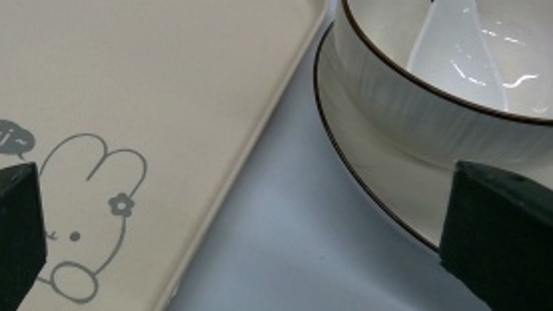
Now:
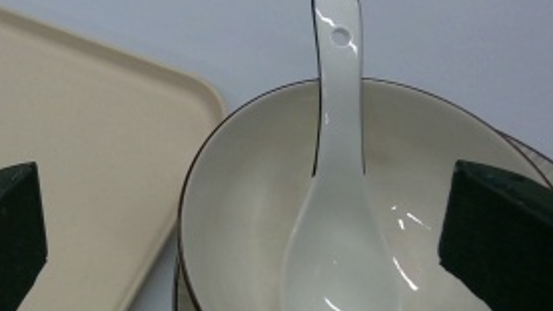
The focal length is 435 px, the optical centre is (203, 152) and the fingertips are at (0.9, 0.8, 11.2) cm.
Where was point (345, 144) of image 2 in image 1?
out of view
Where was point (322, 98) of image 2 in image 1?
out of view
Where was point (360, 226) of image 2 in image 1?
[471, 39]
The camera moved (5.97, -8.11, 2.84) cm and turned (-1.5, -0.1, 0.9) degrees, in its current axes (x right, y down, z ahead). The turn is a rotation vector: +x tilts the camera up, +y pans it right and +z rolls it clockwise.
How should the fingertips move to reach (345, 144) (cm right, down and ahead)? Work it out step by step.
Match in image 1: out of view, so can't triangulate
Depth ≈ 15.6 cm
Right of the camera = (x - centre x) * depth / focal length = (345 - 203) * 15.6 / 435 = 5.1 cm
Down from the camera = (y - centre y) * depth / focal length = (144 - 152) * 15.6 / 435 = -0.3 cm
From the fingertips = (right, down, depth) - fingertips = (5.1, -0.3, 15.6) - (0.9, 0.8, 11.2) = (4.2, -1.1, 4.4) cm
Between the fingers? no
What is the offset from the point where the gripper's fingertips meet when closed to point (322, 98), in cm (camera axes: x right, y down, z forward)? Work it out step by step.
Match in image 1: out of view, so can't triangulate
Depth ≈ 15.5 cm
Right of the camera = (x - centre x) * depth / focal length = (322 - 203) * 15.5 / 435 = 4.2 cm
Down from the camera = (y - centre y) * depth / focal length = (98 - 152) * 15.5 / 435 = -1.9 cm
From the fingertips = (right, down, depth) - fingertips = (4.2, -1.9, 15.5) - (0.9, 0.8, 11.2) = (3.3, -2.7, 4.3) cm
Between the fingers? no
